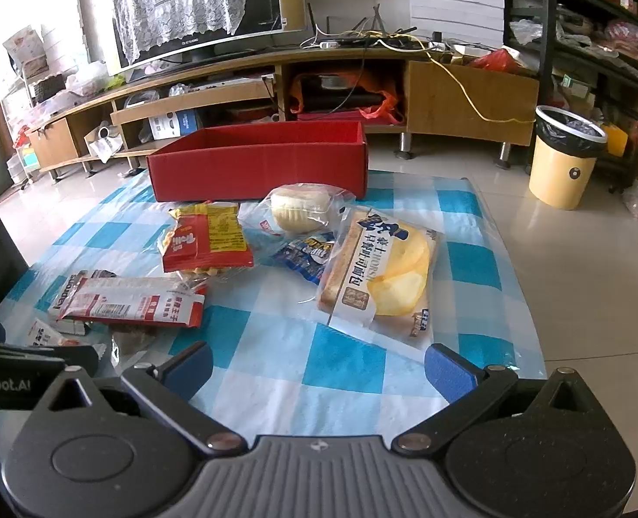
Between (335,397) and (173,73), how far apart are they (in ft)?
4.044

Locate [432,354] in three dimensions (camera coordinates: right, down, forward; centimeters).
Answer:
(4.5, 3.8, 12.0)

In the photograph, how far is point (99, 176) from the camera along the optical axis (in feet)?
4.236

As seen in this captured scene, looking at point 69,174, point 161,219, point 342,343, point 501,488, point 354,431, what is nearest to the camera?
point 501,488

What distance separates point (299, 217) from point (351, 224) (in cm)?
5.4

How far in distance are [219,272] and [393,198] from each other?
21.9cm

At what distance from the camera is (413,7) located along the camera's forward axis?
0.920 m

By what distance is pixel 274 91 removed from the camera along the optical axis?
0.903 m

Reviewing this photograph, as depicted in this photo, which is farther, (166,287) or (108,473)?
(166,287)

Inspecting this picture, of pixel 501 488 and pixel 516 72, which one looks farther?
pixel 516 72

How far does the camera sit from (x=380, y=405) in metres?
0.191

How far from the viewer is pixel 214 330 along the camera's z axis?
244 mm

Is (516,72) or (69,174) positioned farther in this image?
(69,174)

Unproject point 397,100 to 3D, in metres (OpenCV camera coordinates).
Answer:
(0.255, -0.521, 0.953)

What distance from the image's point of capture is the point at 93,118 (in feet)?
3.940

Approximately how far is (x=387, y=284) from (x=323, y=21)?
4.146 feet

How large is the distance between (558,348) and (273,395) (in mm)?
557

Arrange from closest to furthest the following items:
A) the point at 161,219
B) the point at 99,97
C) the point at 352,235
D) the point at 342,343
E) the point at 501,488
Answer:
the point at 501,488 → the point at 342,343 → the point at 352,235 → the point at 161,219 → the point at 99,97

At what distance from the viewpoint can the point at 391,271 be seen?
245mm

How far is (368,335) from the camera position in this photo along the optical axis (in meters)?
0.218

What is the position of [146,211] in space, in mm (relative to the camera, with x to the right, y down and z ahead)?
(-237, -67, 399)

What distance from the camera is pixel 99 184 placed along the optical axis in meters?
1.208

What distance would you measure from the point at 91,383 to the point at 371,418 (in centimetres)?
16.6
